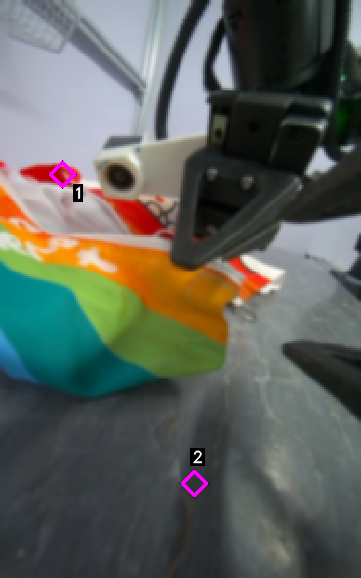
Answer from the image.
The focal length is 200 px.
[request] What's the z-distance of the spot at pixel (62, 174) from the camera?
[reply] 29 centimetres
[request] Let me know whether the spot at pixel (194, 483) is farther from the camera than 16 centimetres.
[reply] no
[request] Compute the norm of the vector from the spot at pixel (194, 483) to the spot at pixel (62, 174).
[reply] 35 centimetres
